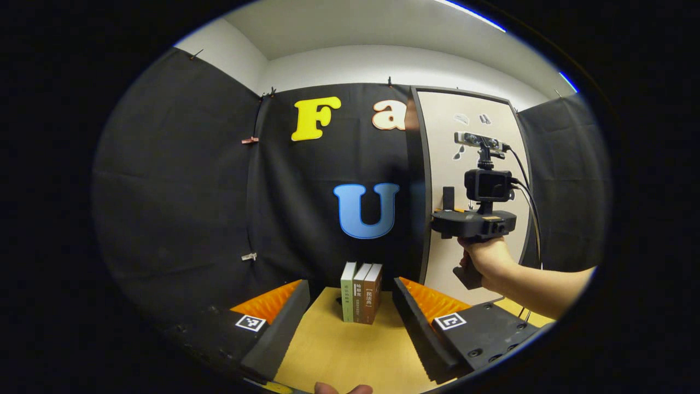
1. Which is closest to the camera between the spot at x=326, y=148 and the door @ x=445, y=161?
the door @ x=445, y=161
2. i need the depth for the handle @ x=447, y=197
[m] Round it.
0.38 m
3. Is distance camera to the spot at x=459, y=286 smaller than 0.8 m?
yes
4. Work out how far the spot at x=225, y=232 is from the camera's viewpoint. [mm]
632 mm
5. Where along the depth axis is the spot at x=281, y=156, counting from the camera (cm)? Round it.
84 cm
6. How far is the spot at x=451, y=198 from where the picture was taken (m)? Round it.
0.38 m
